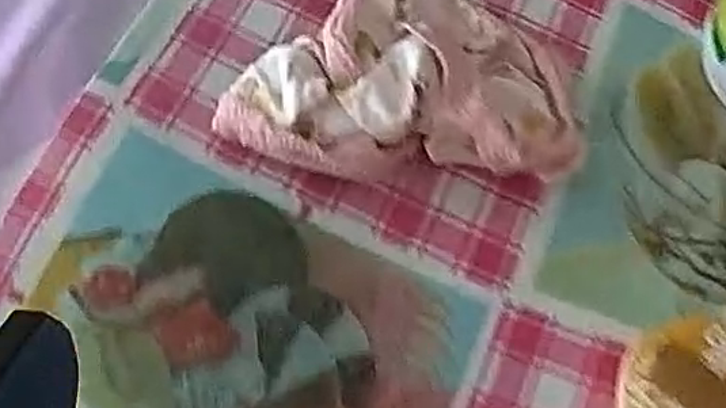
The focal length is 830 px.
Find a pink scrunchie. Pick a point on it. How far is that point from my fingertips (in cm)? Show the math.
Where the fingertips would meet: at (421, 299), depth ≈ 13.1 cm
Pink scrunchie: at (400, 86), depth ≈ 21.9 cm
Ahead = object depth - fingertip depth = 21.9 - 13.1 = 8.8 cm
Right of the fingertips ≈ -0.6 cm
Down from the fingertips ≈ -3.4 cm
Total distance = sqrt(ahead^2 + right^2 + down^2) = sqrt(8.8^2 + (-0.6)^2 + (-3.4)^2) = 9.5 cm
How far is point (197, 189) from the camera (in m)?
0.222
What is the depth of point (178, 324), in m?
0.202
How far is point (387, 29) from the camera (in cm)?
23.2
